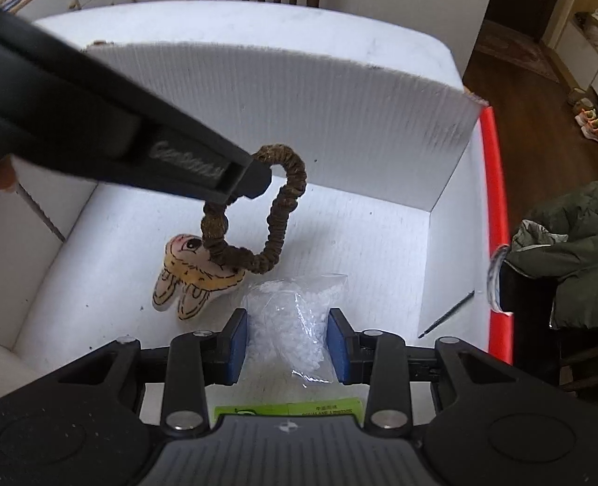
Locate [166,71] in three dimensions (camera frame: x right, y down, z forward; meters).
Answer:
(-0.086, -0.111, 0.196)

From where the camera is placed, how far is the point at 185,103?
21.7cm

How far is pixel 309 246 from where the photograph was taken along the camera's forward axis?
0.235 meters

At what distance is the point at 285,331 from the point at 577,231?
1.864 feet

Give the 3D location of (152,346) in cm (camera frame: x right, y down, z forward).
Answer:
(-9.0, 6.4, 19.7)

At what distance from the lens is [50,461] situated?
3.7 cm

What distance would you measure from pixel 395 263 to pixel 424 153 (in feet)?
0.247

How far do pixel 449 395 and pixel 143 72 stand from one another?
241 millimetres

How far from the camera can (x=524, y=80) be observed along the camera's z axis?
5.493 feet

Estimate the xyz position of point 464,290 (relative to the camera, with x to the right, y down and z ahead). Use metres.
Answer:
(0.076, 0.022, 0.147)

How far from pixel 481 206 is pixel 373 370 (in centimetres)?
10.4

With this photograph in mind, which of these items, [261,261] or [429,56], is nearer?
[261,261]

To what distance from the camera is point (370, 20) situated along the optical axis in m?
0.409

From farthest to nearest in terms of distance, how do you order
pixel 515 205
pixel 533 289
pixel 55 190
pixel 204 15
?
1. pixel 515 205
2. pixel 533 289
3. pixel 204 15
4. pixel 55 190

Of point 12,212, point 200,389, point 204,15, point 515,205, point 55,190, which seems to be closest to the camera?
point 200,389

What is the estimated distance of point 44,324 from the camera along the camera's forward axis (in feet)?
0.642

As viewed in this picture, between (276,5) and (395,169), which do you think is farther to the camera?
(276,5)

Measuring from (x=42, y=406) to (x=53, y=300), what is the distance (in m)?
0.202

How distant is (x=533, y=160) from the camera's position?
133.2cm

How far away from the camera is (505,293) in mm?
545

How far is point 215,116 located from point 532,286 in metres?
0.607

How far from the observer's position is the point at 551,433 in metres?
0.044

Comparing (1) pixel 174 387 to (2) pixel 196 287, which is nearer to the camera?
(1) pixel 174 387
